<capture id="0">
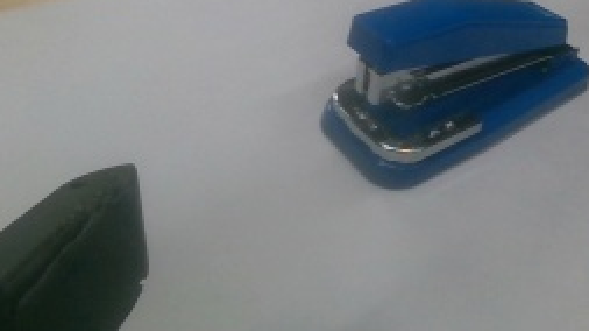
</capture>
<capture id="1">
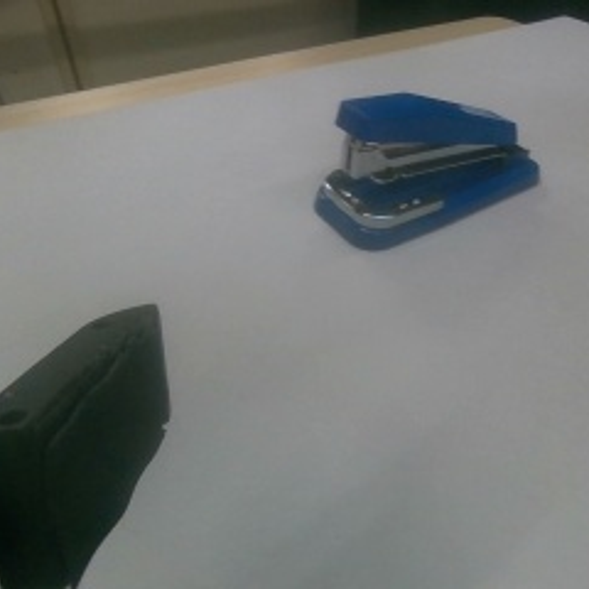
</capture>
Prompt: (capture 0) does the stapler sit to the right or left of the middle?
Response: Right

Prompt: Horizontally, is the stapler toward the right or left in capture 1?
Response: Right

